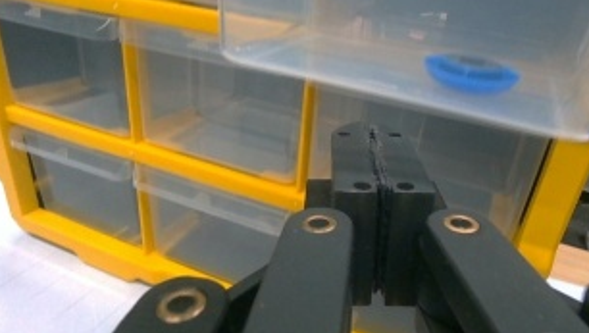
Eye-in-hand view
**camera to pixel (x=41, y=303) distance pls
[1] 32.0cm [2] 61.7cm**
1

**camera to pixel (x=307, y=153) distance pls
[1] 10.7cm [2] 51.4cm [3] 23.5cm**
3

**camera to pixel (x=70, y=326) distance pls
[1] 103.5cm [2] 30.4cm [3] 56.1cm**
2

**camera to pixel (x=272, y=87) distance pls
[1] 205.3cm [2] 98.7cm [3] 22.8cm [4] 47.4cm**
3

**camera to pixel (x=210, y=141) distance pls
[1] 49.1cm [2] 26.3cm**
2

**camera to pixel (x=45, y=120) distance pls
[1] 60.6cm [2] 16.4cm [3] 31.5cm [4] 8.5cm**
3

